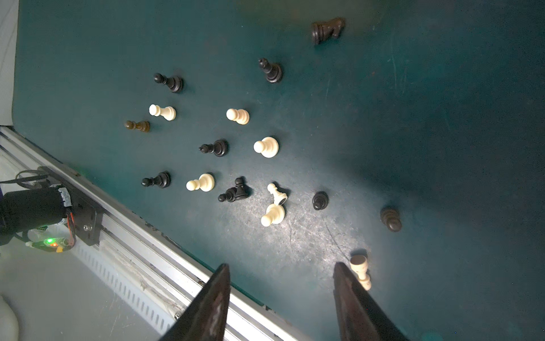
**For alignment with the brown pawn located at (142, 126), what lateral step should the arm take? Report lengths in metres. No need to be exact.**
0.19 to the left

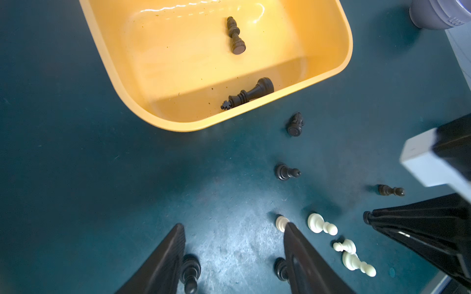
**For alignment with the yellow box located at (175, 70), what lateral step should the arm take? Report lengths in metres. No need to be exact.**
0.06 to the left

